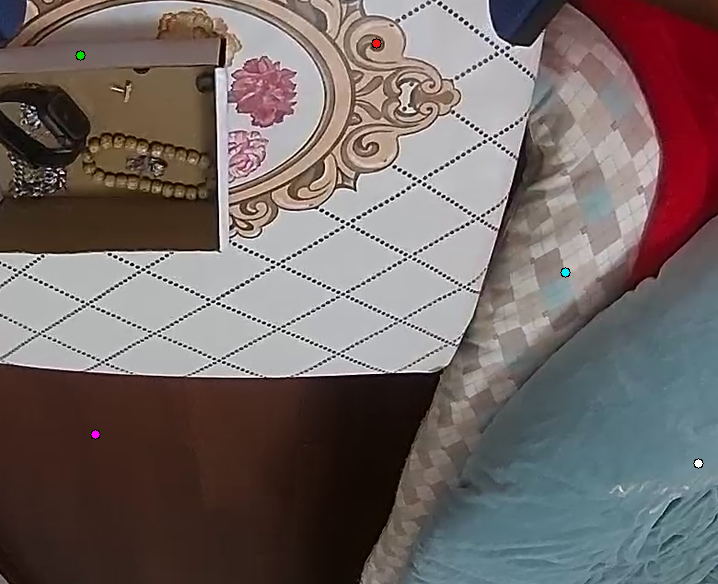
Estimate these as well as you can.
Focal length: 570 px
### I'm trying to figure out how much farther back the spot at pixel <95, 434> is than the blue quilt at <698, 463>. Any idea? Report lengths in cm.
73

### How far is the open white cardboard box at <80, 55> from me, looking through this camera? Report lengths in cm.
27

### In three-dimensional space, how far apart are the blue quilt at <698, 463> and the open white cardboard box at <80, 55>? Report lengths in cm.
59

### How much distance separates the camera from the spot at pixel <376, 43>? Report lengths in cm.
34

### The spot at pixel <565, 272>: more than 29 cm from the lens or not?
yes

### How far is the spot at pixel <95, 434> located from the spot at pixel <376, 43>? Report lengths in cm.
115

